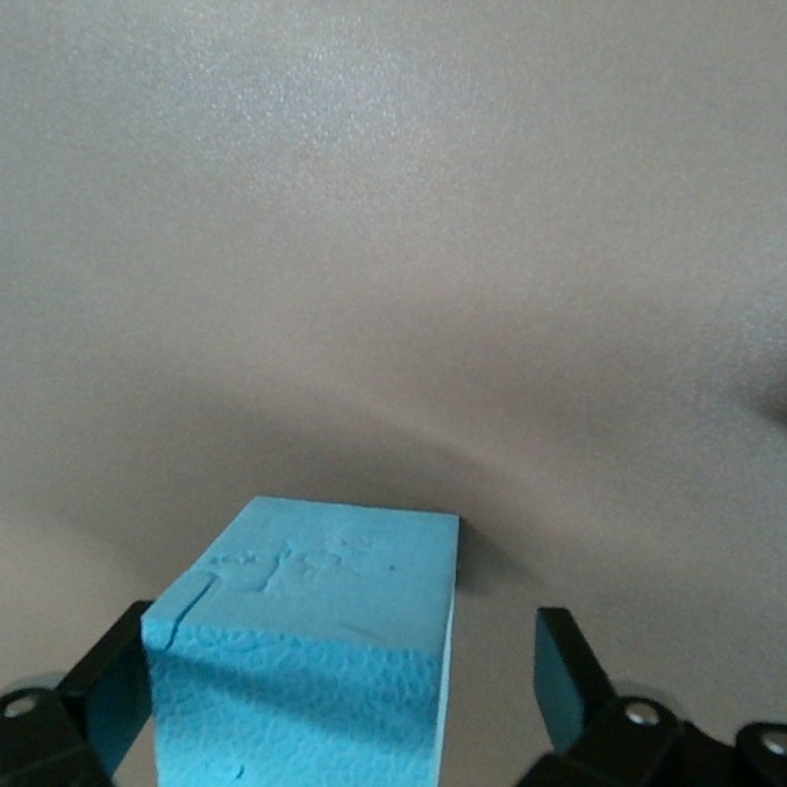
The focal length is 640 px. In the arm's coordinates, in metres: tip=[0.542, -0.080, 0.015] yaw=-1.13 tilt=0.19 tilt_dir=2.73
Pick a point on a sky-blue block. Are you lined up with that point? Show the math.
Sky-blue block: at (297, 646)
Going straight down, the gripper lands at: (352, 640)
Offset right in the image: about -0.001 m
Offset up in the image: about 0.026 m
Image right, in the arm's axes = (cos(yaw), sin(yaw)) = (cos(-1.13), sin(-1.13)) = (0.427, -0.904)
Image up, in the arm's axes = (-sin(yaw), cos(yaw)) = (0.904, 0.427)
Move = offset right * image right + offset up * image up = -0.001 * (0.427, -0.904) + 0.026 * (0.904, 0.427) = (0.023, 0.012) m
New position = tip + move = (0.542, -0.080) + (0.023, 0.012) = (0.565, -0.068) m
Distance to move = sqrt(0.023^2 + 0.012^2) = 0.026 m
Lined up (within 0.02 m)? 0.026 >= 0.02, so no
